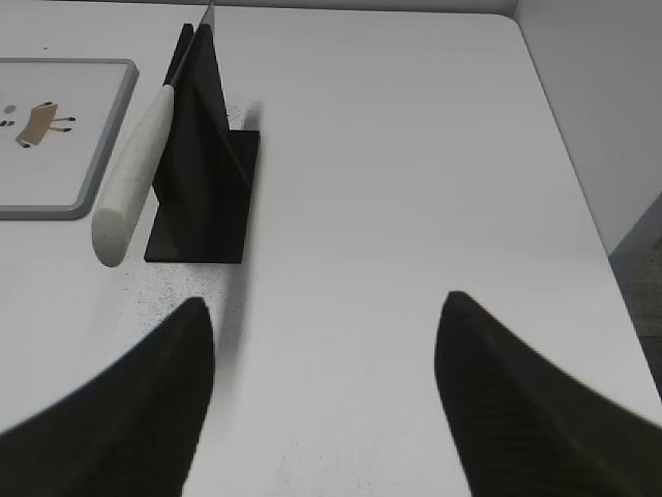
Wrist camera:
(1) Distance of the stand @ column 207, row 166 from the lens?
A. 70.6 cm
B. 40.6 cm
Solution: B
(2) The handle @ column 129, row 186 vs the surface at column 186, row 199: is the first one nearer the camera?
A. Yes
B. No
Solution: A
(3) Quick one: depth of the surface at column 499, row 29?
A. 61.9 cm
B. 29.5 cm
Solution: A
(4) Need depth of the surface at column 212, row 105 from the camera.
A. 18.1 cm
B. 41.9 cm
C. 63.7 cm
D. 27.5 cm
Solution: B
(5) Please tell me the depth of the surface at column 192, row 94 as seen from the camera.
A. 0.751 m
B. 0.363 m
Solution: B
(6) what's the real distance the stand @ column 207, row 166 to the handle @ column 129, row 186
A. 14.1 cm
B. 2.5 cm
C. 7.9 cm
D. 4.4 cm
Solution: A
